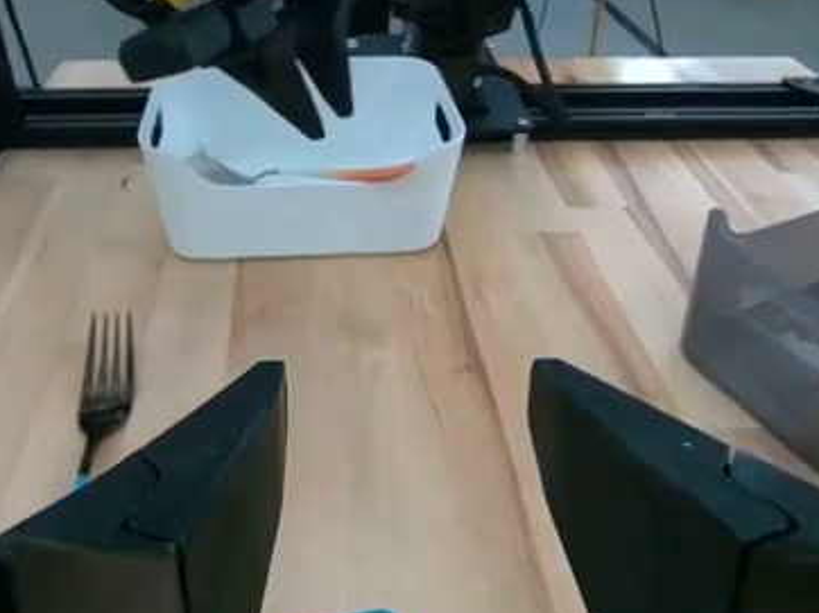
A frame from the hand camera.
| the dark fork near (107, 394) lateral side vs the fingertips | left |
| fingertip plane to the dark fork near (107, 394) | 224mm |
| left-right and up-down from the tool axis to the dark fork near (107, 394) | left: 133mm and down: 137mm |
